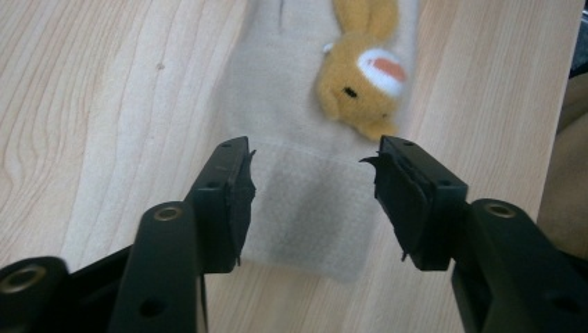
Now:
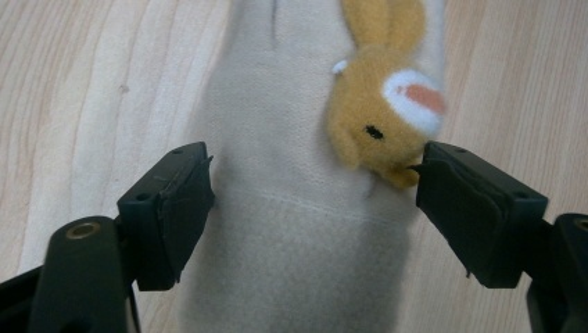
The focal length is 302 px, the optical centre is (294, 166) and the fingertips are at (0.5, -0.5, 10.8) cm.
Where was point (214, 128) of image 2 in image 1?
[232, 92]
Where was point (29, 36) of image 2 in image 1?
[88, 23]
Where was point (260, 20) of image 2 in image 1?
[270, 12]
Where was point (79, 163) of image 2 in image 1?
[123, 123]
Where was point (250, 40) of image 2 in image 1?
[262, 27]
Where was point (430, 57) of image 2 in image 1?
[404, 46]
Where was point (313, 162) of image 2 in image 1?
[306, 116]
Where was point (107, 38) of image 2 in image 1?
[148, 26]
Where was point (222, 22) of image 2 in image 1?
[240, 16]
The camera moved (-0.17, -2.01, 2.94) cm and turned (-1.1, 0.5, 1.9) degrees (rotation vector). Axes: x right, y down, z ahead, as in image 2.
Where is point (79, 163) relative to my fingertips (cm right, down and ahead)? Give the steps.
Same point in image 1: (123, 123)
Lens distortion: small
With the camera's turn undone = (123, 123) rotated by (1.1, -0.5, -1.9) degrees = (118, 123)
Shift in y = 123 - 163 = -40 px
Pixels from centre = 123 - 166 = -43 px
Depth = (focal length * move down - pixels from centre * move ahead) / shift = (302 * (-2.01) - (-43) * 2.94) / (-40) = (-607.02 - (-126.42)) / (-40) = -480.6 / (-40) = 12.0 cm
Right of the camera = (x - centre x) * depth / focal length = (79 - 294) * 12.0 / 302 = -8.5 cm
Down from the camera = (y - centre y) * depth / focal length = (163 - 166) * 12.0 / 302 = -0.1 cm
From the fingertips = (right, down, depth) - fingertips = (-8.5, -0.1, 12.0) - (0.5, -0.5, 10.8) = (-9.0, 0.4, 1.2) cm
Between the fingers? no
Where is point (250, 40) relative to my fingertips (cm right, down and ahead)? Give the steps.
Same point in image 1: (262, 27)
Lens distortion: small
With the camera's turn undone = (262, 27) rotated by (1.1, -0.5, -1.9) degrees = (254, 21)
Shift in y = 21 - 40 = -19 px
Pixels from centre = 21 - 166 = -145 px
Depth = (focal length * move down - pixels from centre * move ahead) / shift = (302 * (-2.01) - (-145) * 2.94) / (-19) = (-607.02 - (-426.3)) / (-19) = -180.72 / (-19) = 9.5 cm
Right of the camera = (x - centre x) * depth / focal length = (250 - 294) * 9.5 / 302 = -1.4 cm
Down from the camera = (y - centre y) * depth / focal length = (40 - 166) * 9.5 / 302 = -4.0 cm
From the fingertips = (right, down, depth) - fingertips = (-1.4, -4.0, 9.5) - (0.5, -0.5, 10.8) = (-1.9, -3.5, -1.3) cm
Between the fingers? no
